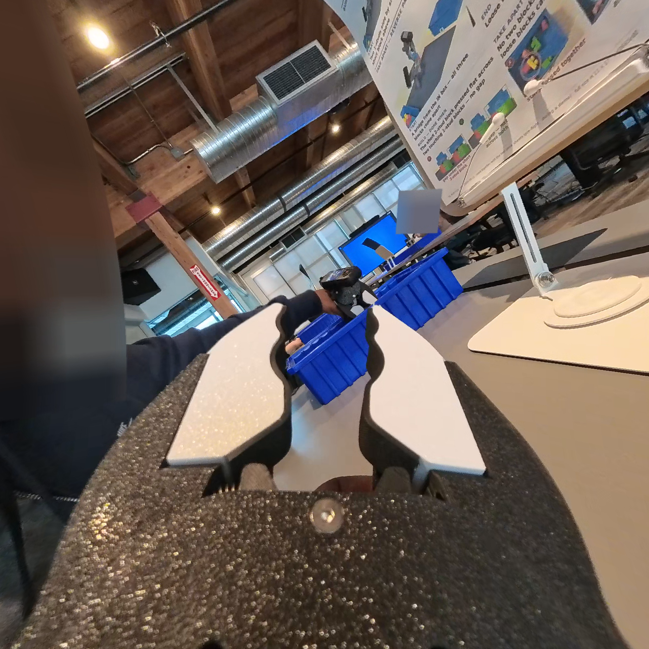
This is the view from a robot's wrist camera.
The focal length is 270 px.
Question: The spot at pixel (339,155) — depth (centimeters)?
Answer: 486.1

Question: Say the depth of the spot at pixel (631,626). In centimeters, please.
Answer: 9.6

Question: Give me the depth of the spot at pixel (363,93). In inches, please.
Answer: 162.1

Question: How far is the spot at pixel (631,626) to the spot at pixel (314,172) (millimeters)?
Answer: 5488

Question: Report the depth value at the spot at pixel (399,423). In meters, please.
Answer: 0.072

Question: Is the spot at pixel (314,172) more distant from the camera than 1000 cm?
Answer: no

